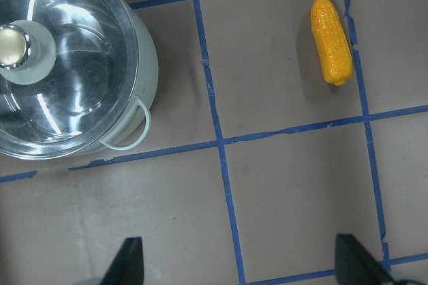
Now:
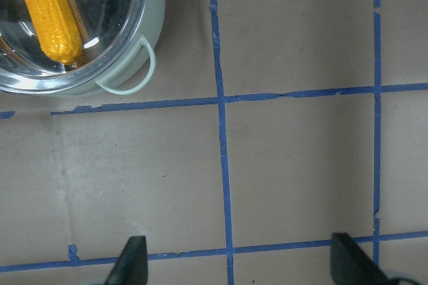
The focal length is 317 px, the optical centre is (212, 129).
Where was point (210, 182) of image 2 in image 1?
[218, 220]
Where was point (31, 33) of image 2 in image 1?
[45, 104]
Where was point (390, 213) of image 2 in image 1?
[397, 237]
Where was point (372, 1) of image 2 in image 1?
[349, 39]
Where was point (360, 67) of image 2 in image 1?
[347, 99]
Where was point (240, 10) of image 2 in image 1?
[229, 61]
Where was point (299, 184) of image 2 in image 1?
[303, 215]
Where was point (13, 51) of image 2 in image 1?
[31, 121]
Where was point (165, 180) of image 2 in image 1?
[175, 222]
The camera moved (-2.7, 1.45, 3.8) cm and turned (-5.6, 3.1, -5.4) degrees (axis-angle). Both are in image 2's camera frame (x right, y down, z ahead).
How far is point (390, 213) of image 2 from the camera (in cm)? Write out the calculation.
Same point in image 1: (397, 237)
Lens distortion: small
Without the rotation = (397, 237) rotated by (5.6, -3.1, 5.4) degrees = (361, 216)
Parallax in x = 361 − 390 = -29 px
Pixels from centre = 361 − 212 = 149 px
Depth = (focal length × move right − pixels from centre × move ahead) / parallax = (317 × (-2.7) − 149 × 3.8) / (-29) = (-855.9 − 566.2) / (-29) = -1422.1 / (-29) = 49.0 cm
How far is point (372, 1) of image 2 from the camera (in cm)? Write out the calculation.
Same point in image 1: (349, 39)
Lens distortion: small
Without the rotation = (349, 39) rotated by (5.6, -3.1, 5.4) degrees = (342, 20)
Parallax in x = 342 − 372 = -30 px
Pixels from centre = 342 − 212 = 130 px
Depth = (focal length × move right − pixels from centre × move ahead) / parallax = (317 × (-2.7) − 130 × 3.8) / (-30) = (-855.9 − 494) / (-30) = -1349.9 / (-30) = 45.0 cm
